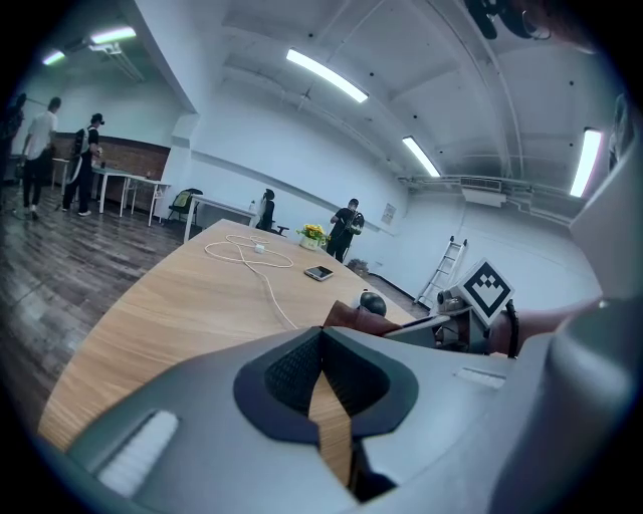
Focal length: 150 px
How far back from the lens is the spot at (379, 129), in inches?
Approx. 99.5 inches.

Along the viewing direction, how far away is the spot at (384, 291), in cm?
Approx. 341.1 centimeters.

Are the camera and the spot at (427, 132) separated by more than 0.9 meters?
Yes.

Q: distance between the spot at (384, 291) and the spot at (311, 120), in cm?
Approx. 415.6 centimeters.

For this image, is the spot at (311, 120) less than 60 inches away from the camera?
No.

